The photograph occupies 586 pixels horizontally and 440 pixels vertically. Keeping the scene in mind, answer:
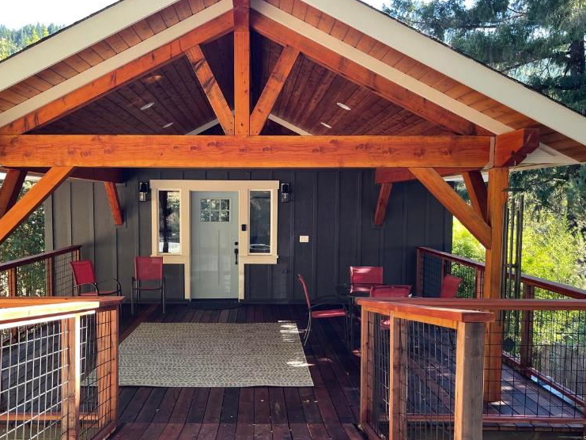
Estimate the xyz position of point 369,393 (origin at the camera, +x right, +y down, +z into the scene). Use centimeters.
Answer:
(56, 128, 396)

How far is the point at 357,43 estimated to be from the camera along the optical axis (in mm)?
4322

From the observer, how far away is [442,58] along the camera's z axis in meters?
3.99

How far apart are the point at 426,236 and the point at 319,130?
2.58m

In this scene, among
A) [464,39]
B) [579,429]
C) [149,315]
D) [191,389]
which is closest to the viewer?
[579,429]

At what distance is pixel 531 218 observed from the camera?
1399 cm

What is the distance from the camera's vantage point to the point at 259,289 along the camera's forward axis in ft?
30.2

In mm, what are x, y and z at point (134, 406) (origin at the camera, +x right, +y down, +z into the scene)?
(-1301, 1533, 4285)

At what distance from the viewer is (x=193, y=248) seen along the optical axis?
912 centimetres

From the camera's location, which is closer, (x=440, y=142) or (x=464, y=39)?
(x=440, y=142)

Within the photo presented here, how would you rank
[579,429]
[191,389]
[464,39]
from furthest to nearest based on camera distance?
1. [464,39]
2. [191,389]
3. [579,429]

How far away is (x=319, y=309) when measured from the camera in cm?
855

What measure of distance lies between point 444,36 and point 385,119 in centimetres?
926

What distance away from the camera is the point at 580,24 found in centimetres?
1190

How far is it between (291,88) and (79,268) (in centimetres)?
405

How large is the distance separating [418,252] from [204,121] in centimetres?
419

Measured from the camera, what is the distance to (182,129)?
28.9 feet

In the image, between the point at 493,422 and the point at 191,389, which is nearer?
the point at 493,422

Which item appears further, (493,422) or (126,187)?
(126,187)

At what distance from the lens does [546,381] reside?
469cm

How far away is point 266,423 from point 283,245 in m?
5.31

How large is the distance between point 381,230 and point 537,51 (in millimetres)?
6627

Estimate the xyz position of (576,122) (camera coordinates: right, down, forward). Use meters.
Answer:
(2.03, -0.69, 4.10)
